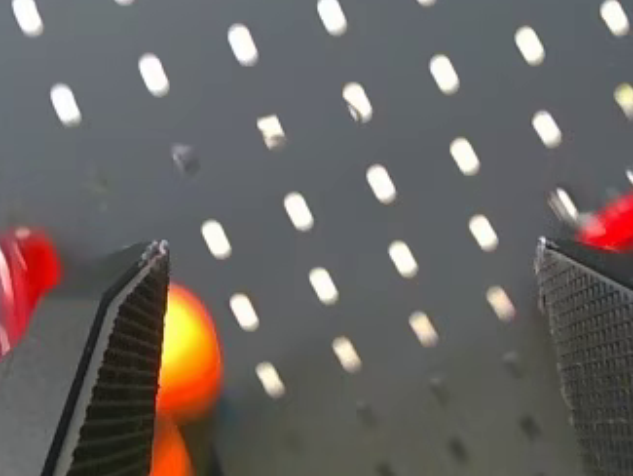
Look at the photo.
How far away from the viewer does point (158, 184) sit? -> About 171 millimeters
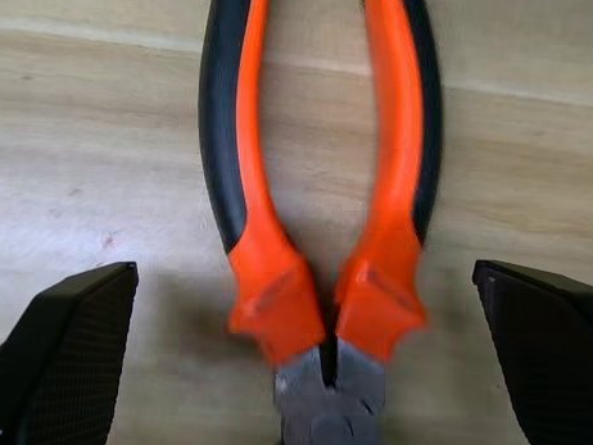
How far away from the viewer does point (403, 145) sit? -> About 115 millimeters
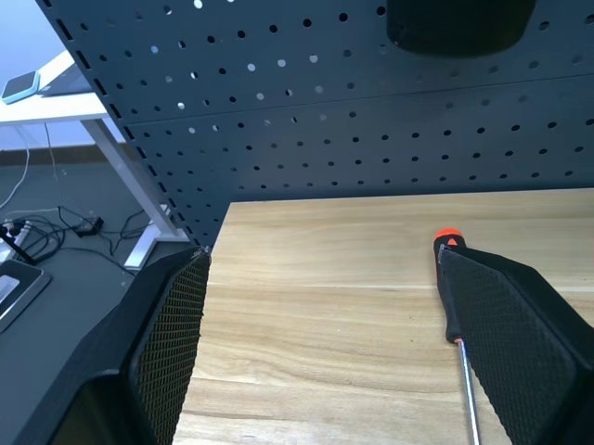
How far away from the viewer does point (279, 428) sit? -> About 228 millimeters
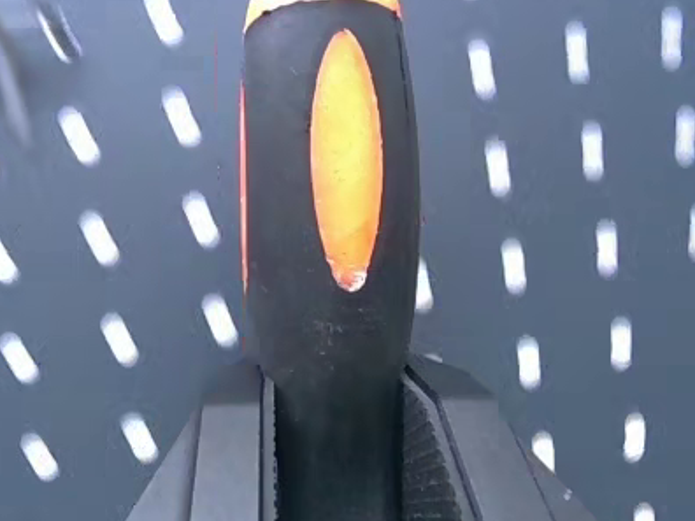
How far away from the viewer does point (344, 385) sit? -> About 82 millimeters
